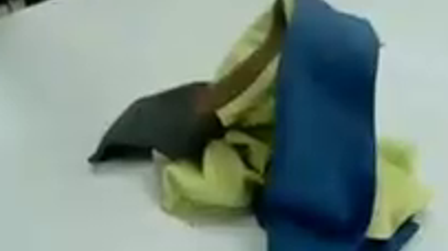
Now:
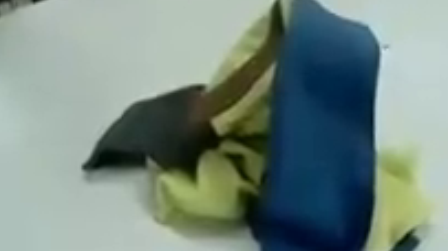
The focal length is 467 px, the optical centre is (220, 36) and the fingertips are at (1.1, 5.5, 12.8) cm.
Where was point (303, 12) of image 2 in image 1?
[305, 6]
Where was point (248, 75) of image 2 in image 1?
[252, 68]
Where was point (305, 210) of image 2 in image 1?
[311, 194]
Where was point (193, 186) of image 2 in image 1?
[199, 175]
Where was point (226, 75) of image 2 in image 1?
[230, 69]
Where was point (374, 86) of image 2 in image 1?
[373, 80]
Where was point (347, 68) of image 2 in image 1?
[348, 60]
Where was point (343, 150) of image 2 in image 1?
[346, 139]
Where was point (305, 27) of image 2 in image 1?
[307, 21]
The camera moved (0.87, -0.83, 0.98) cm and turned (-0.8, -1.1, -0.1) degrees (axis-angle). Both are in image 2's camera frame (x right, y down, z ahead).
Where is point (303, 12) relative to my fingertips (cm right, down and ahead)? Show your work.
In image 1: (305, 6)
Lens distortion: small
Corrected for the turn = (305, 6) rotated by (0.8, 1.1, 0.1) degrees = (314, -1)
Disparity in y = -1 - 12 = -13 px
Pixels from centre = -1 - 36 = -37 px
Depth = (focal length · move down - pixels from centre · move ahead) / disparity = (467 · (-0.83) - (-37) · 0.98) / (-13) = (-387.61 - (-36.26)) / (-13) = -351.35 / (-13) = 27.0 cm
Right of the camera = (x - centre x) · depth / focal length = (303 - 220) · 27.0 / 467 = 4.8 cm
Down from the camera = (y - centre y) · depth / focal length = (12 - 36) · 27.0 / 467 = -1.4 cm
From the fingertips = (right, down, depth) - fingertips = (4.8, -1.4, 27.0) - (1.1, 5.5, 12.8) = (3.7, -6.9, 14.2) cm
Is that point where the fingertips would close? no
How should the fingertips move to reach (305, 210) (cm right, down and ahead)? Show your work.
In image 1: (311, 194)
Lens distortion: too large to triangulate
Estimated depth ≈ 24.4 cm
Right of the camera ≈ 4.7 cm
Down from the camera ≈ 9.7 cm
From the fingertips = (right, down, depth) - fingertips = (4.7, 9.7, 24.4) - (1.1, 5.5, 12.8) = (3.6, 4.2, 11.6) cm
Is that point where the fingertips would close? no
